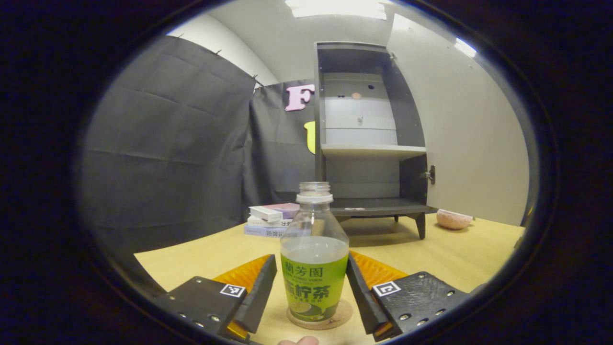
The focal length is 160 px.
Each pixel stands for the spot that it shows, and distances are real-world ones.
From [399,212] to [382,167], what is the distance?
34.8 centimetres

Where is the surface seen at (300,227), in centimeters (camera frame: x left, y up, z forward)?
(0.5, -4.9, 11.8)

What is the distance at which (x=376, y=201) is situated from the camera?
0.584 m

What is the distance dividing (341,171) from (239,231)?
0.564m

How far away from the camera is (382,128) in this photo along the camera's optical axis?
69.7 centimetres

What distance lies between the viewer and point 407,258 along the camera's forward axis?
299mm

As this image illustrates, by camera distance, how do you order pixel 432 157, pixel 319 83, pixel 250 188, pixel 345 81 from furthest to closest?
pixel 250 188
pixel 345 81
pixel 319 83
pixel 432 157

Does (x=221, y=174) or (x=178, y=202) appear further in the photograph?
(x=221, y=174)

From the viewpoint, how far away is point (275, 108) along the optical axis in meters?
1.248

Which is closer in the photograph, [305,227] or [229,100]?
[305,227]

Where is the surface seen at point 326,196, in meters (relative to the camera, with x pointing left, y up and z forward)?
(-0.017, -0.021, 0.124)

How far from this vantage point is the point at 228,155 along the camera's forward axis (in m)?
1.006

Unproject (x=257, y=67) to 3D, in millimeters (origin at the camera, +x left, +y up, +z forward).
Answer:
(833, 2079, 1922)

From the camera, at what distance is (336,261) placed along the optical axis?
0.105m

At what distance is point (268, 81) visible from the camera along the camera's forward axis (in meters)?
2.283

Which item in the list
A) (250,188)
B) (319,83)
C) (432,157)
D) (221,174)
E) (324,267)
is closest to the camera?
(324,267)

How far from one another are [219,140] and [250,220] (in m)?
0.744

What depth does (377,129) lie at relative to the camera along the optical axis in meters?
0.704

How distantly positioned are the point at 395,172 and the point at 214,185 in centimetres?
108.5

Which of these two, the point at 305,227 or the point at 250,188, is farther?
the point at 250,188

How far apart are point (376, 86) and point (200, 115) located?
1157mm

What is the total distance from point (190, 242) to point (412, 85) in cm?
103.6

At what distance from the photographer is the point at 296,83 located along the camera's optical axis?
128.9cm
